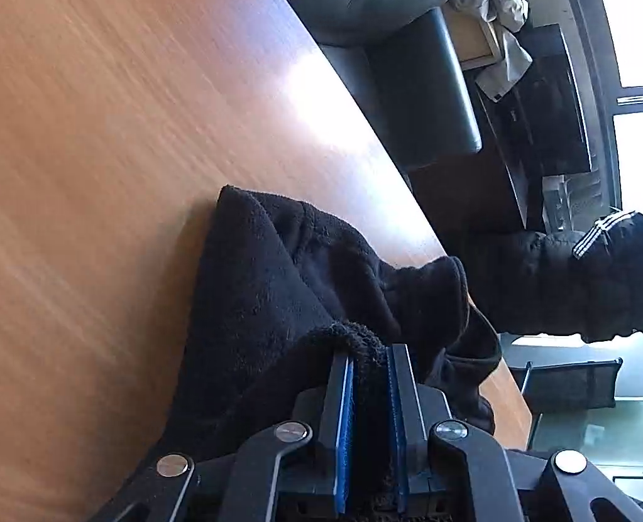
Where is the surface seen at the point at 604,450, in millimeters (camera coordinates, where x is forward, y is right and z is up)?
(1336, 1338, -945)

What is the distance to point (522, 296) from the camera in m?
1.29

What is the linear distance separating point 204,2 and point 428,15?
744 millimetres

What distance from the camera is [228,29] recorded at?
225 millimetres

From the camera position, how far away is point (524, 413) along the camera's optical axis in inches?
30.05

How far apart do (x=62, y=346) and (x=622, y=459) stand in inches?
82.82

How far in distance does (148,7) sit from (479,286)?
1449 mm

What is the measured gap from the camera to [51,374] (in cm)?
13.9

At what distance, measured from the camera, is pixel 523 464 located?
64 millimetres

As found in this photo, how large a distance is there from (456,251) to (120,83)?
1.51 metres

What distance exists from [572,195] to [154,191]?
6.444ft

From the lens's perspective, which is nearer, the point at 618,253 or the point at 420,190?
the point at 618,253

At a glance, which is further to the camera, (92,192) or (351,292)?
(351,292)

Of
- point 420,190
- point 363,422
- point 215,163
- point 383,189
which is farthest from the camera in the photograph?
point 420,190

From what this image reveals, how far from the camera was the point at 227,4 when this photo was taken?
223mm

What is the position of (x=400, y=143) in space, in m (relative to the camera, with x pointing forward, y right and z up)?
(0.884, 0.185, 0.282)

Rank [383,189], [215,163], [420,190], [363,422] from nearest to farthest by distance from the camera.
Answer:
[363,422], [215,163], [383,189], [420,190]

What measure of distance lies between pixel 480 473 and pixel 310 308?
6.30 inches

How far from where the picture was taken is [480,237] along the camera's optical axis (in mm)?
1481

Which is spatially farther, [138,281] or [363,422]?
[138,281]

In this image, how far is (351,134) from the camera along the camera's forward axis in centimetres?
32.4

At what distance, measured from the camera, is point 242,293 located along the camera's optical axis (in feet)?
0.60

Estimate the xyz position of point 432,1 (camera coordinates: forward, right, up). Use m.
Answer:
(0.691, 0.226, 0.577)
